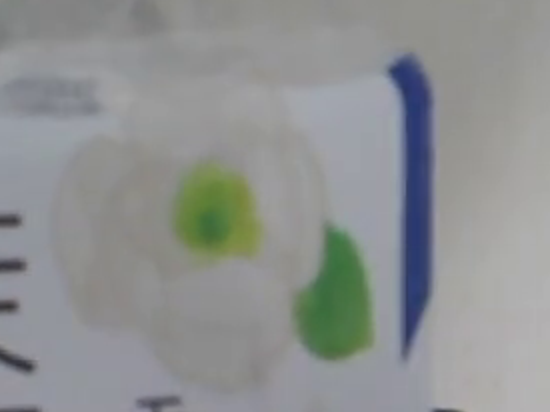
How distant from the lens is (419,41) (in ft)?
0.46

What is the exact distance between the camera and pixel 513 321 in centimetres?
15.5

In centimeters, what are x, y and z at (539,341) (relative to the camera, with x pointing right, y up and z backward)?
(3.9, -2.0, -15.6)

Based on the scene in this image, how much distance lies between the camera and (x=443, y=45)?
5.49 inches

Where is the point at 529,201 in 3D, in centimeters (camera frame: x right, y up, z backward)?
(3.6, 0.1, -14.8)

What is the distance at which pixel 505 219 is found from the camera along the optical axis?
0.15m

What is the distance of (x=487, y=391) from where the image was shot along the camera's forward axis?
15.9 centimetres

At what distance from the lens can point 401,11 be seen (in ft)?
0.45

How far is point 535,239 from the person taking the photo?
0.492 ft

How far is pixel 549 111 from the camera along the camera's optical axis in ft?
0.47

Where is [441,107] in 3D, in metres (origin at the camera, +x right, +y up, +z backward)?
(0.023, 0.014, -0.143)

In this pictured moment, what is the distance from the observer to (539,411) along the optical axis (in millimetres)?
160
